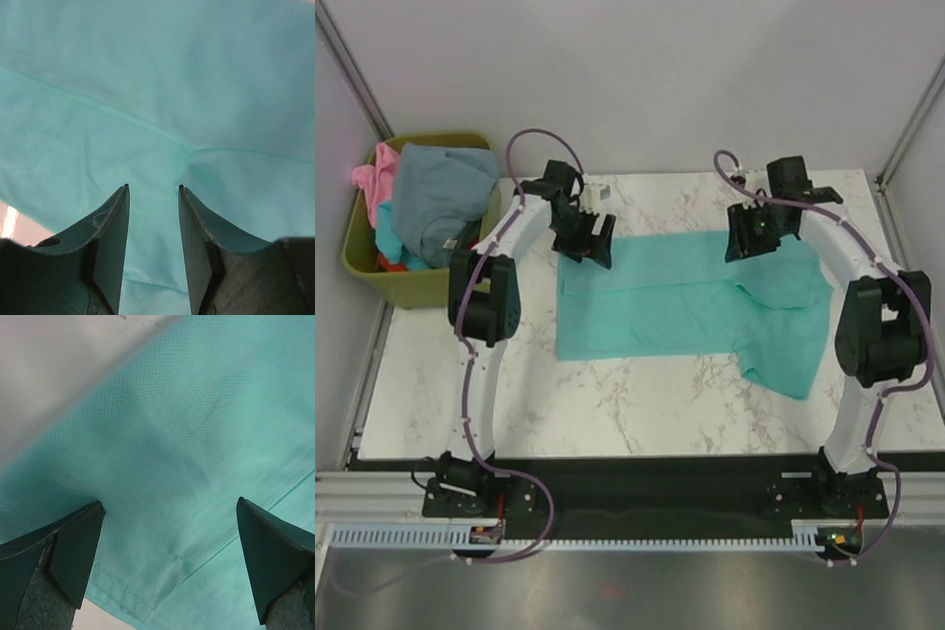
1. How far is the shirt at (x=218, y=413) from my fingertips? I need it in millimetres. Tell me briefly.
roughly 62 mm
